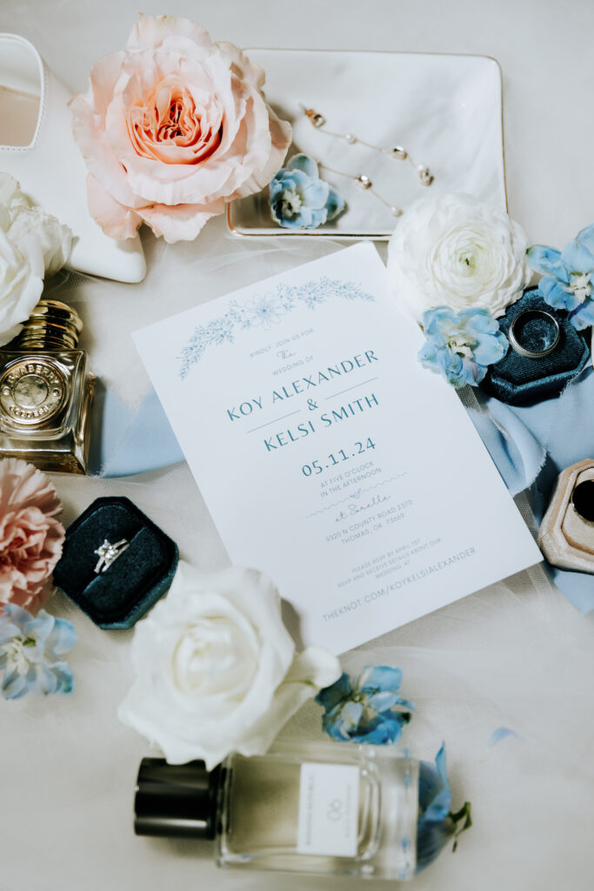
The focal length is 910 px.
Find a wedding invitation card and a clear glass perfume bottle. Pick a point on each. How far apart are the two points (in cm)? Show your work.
Wedding invitation card: pixel (333, 449), depth ≈ 44.6 cm
Clear glass perfume bottle: pixel (292, 807), depth ≈ 38.8 cm
Offset in the image plane ≈ 15.3 cm
Depth offset = 44.6 − 38.8 = 5.8 cm
Distance = √(offset in the image plane² + depth offset²) = √(15.3² + 5.8²) = 16.4 cm
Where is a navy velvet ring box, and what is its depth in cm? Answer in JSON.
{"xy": [121, 570], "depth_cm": 42.1}
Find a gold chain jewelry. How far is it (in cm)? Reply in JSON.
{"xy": [355, 139], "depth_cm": 49.7}
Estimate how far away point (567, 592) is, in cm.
43.8
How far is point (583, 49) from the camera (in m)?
0.51
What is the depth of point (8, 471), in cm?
42.3
